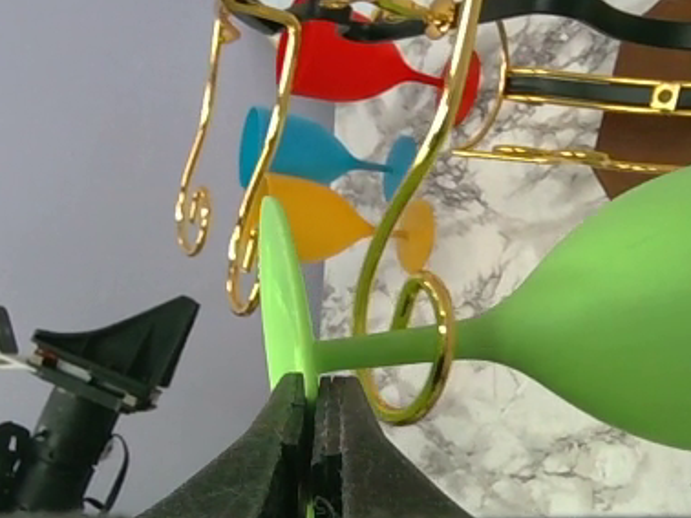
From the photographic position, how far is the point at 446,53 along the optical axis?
0.706 meters

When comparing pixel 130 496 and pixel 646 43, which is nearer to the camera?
pixel 646 43

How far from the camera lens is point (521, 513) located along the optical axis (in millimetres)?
523

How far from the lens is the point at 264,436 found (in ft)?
0.339

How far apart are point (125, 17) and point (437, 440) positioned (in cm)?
65.1

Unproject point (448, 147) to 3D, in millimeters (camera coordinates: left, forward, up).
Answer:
(-97, 680, 104)

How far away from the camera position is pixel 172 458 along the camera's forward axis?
0.888 meters

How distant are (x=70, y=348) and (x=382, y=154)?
411mm

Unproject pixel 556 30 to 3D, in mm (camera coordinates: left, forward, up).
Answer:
(-161, 553, 174)

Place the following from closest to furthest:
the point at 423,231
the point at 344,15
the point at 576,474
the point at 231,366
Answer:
1. the point at 344,15
2. the point at 576,474
3. the point at 423,231
4. the point at 231,366

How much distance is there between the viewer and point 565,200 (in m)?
0.519

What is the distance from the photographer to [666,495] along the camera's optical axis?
40.6cm

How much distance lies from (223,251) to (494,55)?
0.451 meters

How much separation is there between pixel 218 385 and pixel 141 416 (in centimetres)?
10.2

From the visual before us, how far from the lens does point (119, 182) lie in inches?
35.20

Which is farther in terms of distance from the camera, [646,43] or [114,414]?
[114,414]

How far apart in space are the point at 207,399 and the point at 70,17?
500 mm

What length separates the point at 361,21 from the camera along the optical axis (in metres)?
0.341

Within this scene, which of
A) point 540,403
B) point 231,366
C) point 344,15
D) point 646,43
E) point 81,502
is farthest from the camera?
point 231,366

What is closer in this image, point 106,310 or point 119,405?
point 119,405

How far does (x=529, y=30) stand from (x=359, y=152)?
1.067 ft

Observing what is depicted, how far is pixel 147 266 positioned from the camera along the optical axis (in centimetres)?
89.6

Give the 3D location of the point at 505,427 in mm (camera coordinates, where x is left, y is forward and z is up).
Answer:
(-125, 553, -131)
